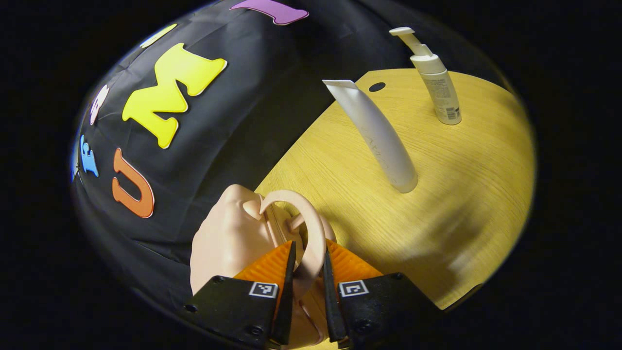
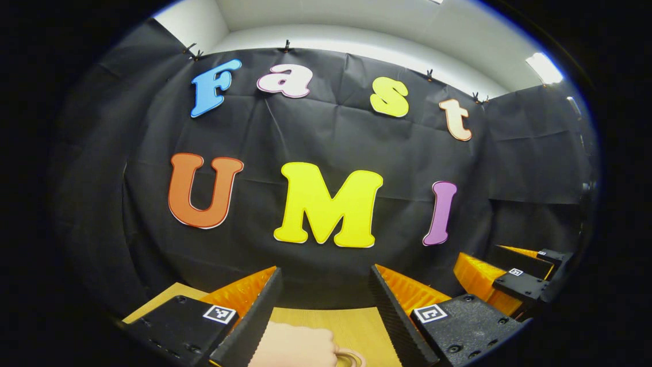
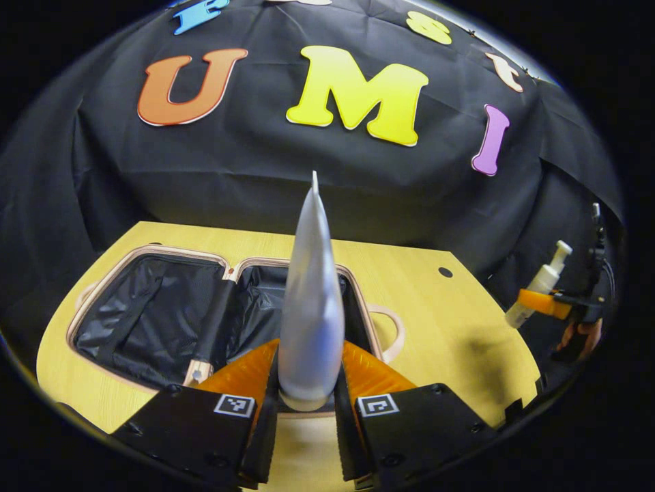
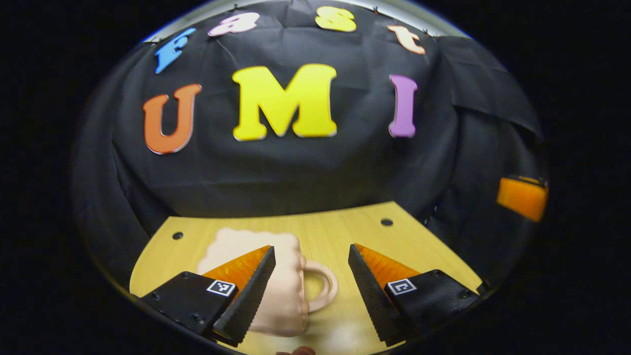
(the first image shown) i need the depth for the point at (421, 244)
12.4cm

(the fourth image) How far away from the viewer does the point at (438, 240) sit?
42.2cm

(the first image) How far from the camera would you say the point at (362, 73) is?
42.3cm

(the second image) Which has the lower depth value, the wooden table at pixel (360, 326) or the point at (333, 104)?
the wooden table at pixel (360, 326)

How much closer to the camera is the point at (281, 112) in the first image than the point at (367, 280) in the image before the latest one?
9.9cm

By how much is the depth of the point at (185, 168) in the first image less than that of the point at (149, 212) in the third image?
11.8cm

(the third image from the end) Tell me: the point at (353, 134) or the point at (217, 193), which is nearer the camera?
the point at (217, 193)

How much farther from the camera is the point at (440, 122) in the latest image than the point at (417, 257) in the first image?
46.8cm

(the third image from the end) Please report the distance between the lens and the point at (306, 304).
54.1cm

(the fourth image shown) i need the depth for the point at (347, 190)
63.8cm

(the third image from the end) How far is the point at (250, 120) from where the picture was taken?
61.1cm

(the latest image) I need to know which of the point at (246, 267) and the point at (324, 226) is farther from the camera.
the point at (324, 226)

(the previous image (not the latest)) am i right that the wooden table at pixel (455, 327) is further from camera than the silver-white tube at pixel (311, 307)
yes

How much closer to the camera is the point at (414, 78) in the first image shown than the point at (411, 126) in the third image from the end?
44.6cm

